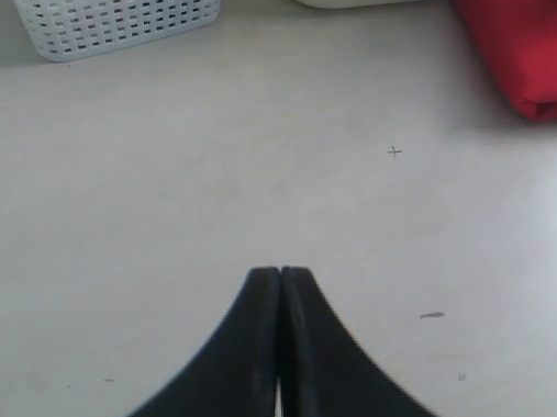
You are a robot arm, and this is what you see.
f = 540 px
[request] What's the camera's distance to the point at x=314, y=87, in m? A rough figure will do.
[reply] 0.36 m.
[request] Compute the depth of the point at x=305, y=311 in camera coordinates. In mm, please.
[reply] Approximately 97 mm.
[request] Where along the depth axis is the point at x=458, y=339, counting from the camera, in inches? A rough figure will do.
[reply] About 11 in.
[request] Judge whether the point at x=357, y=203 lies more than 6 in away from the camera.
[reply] Yes
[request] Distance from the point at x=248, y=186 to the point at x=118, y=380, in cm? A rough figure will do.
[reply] Estimated: 12 cm.
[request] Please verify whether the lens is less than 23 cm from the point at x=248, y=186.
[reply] No
